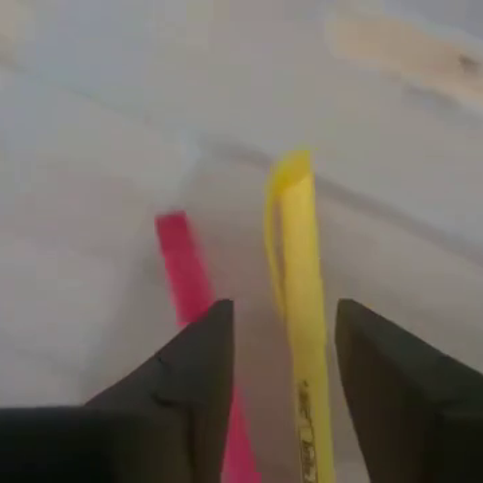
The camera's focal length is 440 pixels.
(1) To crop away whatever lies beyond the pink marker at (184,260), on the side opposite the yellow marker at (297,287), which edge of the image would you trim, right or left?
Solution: Left
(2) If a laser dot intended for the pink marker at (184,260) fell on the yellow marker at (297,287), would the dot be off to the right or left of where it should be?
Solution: Right
